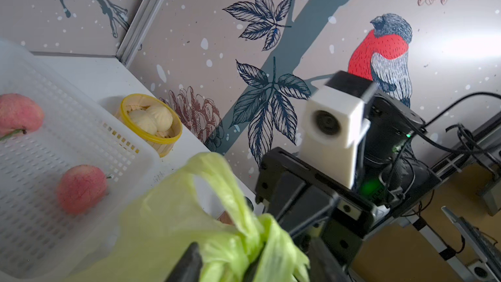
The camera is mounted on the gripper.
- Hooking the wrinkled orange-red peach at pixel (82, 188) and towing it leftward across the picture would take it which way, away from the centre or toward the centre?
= away from the centre
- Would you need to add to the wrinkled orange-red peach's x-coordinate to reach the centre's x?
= yes
